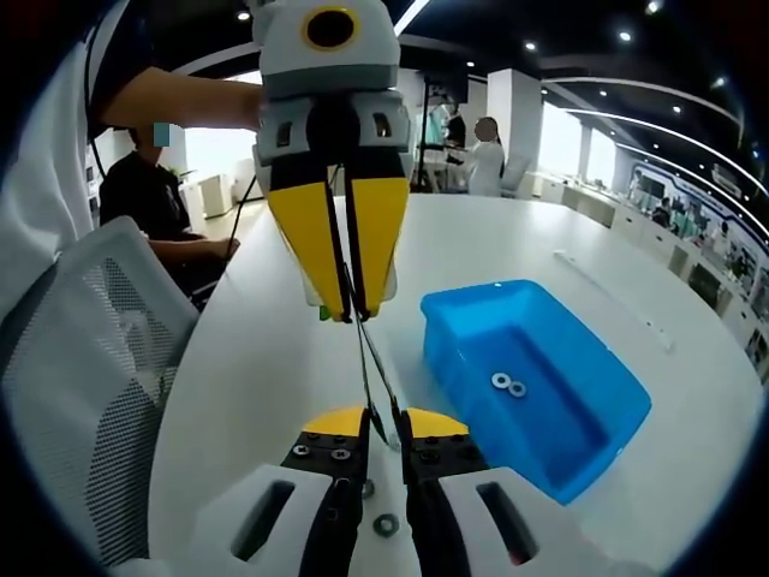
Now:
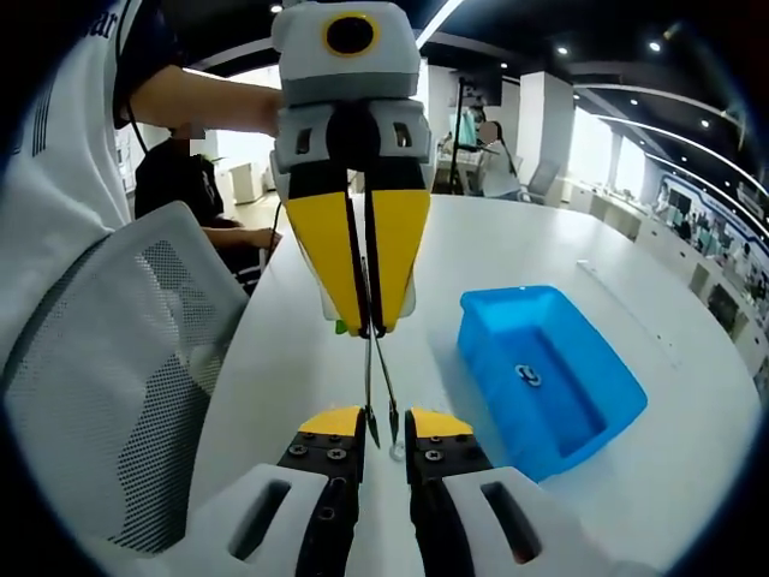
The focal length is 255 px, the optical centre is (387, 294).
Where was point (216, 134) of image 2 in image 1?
[186, 145]
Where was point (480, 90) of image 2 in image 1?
[445, 89]
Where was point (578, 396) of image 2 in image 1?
[569, 401]
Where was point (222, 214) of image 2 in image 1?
[189, 228]
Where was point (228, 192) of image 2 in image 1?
[198, 206]
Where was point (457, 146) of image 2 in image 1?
[424, 145]
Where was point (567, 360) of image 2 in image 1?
[553, 361]
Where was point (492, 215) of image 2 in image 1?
[463, 211]
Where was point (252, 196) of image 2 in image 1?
[222, 209]
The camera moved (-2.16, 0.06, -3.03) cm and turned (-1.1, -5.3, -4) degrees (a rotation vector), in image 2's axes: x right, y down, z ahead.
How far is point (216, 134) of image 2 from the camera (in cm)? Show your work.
Match in image 1: (186, 145)
Lens distortion: too large to triangulate
Depth by eye ≈ 299.6 cm
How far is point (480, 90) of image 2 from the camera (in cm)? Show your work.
Match in image 1: (445, 89)
Lens distortion: too large to triangulate
Depth by eye ≈ 130.0 cm
